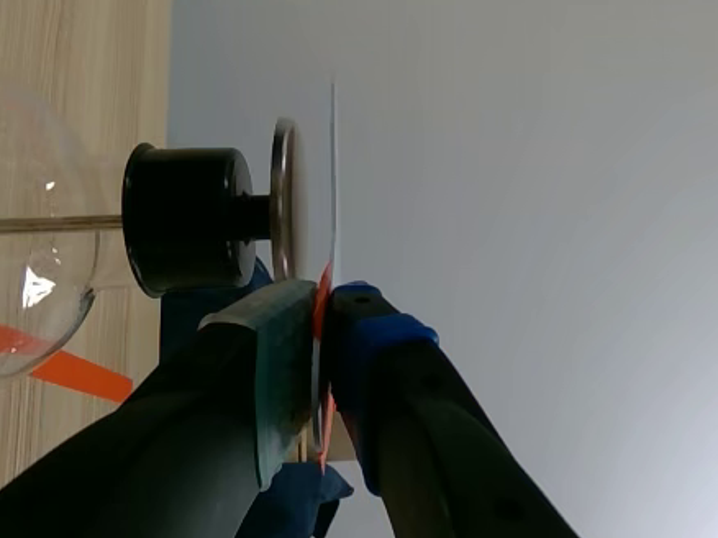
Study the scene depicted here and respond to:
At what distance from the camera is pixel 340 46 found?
94.1 cm

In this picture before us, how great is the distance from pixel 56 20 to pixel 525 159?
766 millimetres

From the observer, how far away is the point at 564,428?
121.3 cm

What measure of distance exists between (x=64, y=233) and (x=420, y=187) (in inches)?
34.57

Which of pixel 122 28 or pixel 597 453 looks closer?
pixel 122 28

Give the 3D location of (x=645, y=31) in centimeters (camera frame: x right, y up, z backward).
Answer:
(42.8, 35.4, -94.6)

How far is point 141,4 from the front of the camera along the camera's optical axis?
1.807 ft

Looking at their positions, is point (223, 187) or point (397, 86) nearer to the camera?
point (223, 187)

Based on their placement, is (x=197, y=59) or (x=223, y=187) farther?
(x=197, y=59)

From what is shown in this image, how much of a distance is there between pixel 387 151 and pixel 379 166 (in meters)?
0.03

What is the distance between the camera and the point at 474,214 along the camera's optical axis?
104.0cm

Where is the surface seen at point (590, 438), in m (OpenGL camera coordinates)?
(0.454, -0.332, -1.226)

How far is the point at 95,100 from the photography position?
438 millimetres

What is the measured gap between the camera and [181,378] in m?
0.09

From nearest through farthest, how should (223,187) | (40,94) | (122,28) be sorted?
(223,187) → (40,94) → (122,28)

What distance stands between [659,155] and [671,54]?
0.498 feet

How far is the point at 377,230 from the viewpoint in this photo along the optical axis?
1.04m

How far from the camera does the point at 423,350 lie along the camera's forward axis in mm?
100

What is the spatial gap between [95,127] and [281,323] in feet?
1.24

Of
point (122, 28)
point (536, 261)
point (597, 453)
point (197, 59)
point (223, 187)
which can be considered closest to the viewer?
point (223, 187)

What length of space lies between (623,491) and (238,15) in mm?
1148

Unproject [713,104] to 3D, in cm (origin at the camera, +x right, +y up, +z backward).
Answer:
(55.6, 25.9, -98.4)

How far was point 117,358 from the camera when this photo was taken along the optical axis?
445mm
